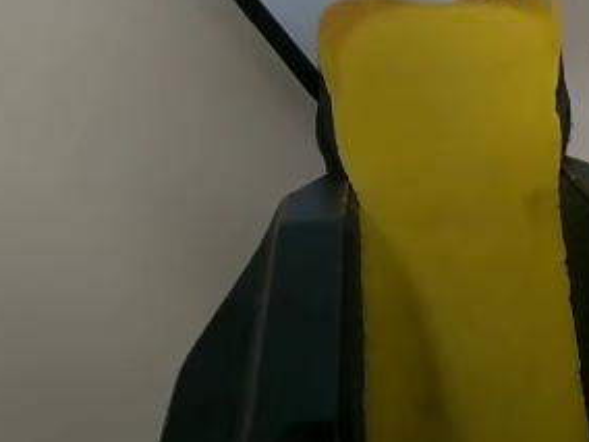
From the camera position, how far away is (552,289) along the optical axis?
0.272 feet

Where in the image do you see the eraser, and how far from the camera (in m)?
(457, 247), 0.085 m

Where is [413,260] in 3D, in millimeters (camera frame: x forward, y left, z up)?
(85, -12, -4)

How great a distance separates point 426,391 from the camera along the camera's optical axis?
8.2 cm

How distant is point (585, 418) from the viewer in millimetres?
79

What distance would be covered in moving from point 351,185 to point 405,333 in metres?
0.018

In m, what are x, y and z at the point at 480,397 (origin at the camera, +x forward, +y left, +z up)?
(0.080, -0.018, -0.017)

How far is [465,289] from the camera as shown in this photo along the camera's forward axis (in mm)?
83

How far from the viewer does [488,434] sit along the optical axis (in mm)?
80

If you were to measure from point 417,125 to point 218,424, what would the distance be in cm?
4.0

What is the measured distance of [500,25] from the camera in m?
0.090

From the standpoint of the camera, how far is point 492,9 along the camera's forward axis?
9.2cm

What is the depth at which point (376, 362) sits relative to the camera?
0.084 meters
